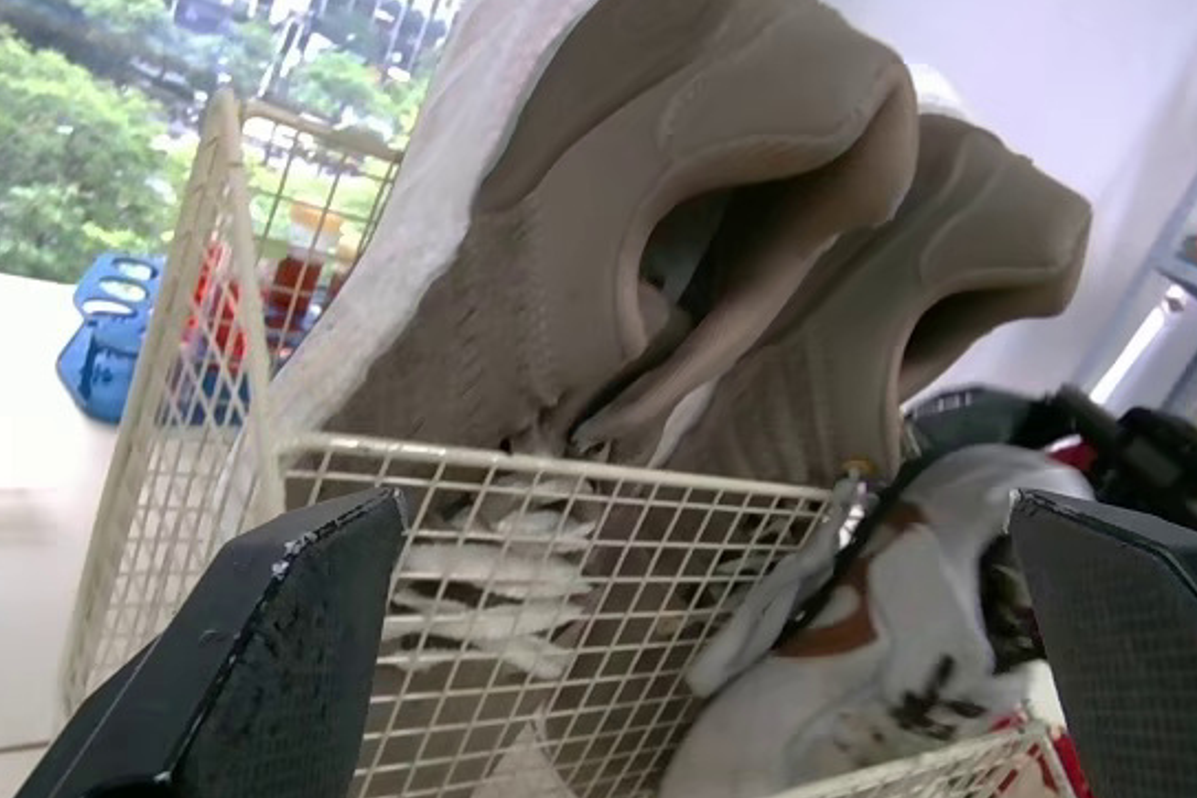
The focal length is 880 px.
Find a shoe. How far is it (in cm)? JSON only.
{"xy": [893, 673], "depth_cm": 23.6}
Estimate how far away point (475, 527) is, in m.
0.20
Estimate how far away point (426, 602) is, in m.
0.21
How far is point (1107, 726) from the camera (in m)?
0.08
